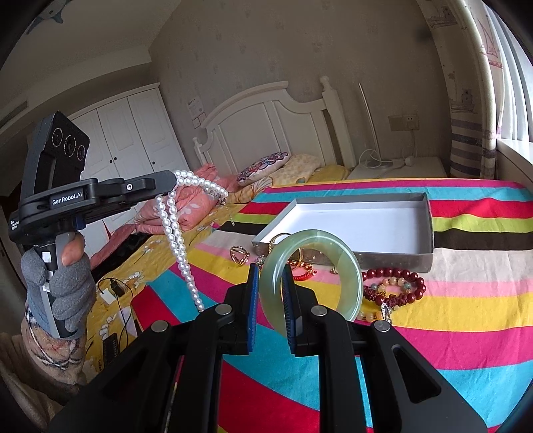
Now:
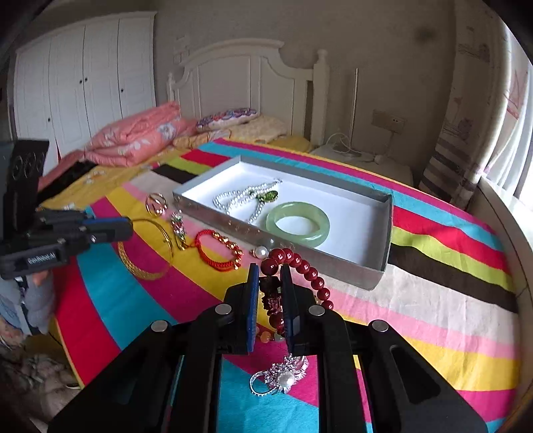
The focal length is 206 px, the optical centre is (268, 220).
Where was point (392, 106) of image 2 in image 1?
[402, 105]
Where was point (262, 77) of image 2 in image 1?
[281, 119]
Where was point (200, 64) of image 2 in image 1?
[220, 122]
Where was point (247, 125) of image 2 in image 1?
[284, 168]
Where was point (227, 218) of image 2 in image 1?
[306, 250]
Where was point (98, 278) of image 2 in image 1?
hidden
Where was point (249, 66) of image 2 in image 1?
[265, 112]
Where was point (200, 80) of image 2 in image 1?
[225, 137]
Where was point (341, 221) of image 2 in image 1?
[393, 227]
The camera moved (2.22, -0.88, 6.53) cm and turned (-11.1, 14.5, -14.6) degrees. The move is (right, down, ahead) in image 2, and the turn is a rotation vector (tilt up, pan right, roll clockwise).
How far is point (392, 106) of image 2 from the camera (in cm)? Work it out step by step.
Match in image 1: (402, 105)
Lens distortion: too large to triangulate
Depth ≈ 80.1 cm
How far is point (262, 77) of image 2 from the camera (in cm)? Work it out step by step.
Match in image 1: (281, 119)
Lens distortion: too large to triangulate
Depth ≈ 107.5 cm
